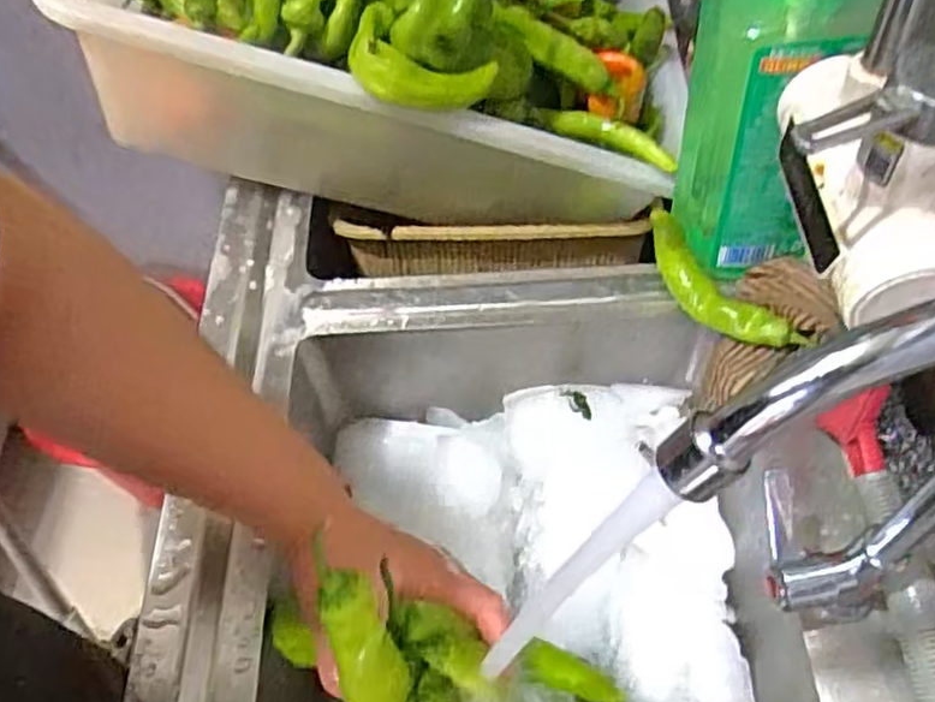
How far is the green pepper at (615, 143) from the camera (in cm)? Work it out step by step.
Edge pixels: (543, 113), (675, 161)
Actual span ≈ 11.0 cm
Apparent span = √((675 - 543)² + (161 - 113)²) = 140 px
Focal length ≈ 800 px
Depth = focal length × actual span / apparent span = 800 × 11.0 / 140 = 62.9 cm
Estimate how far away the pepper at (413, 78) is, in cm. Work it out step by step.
Edge pixels: (355, 33), (485, 98)
Actual span ≈ 9.9 cm
Apparent span = √((485 - 355)² + (98 - 33)²) = 145 px
Depth = focal length × actual span / apparent span = 800 × 9.9 / 145 = 54.6 cm
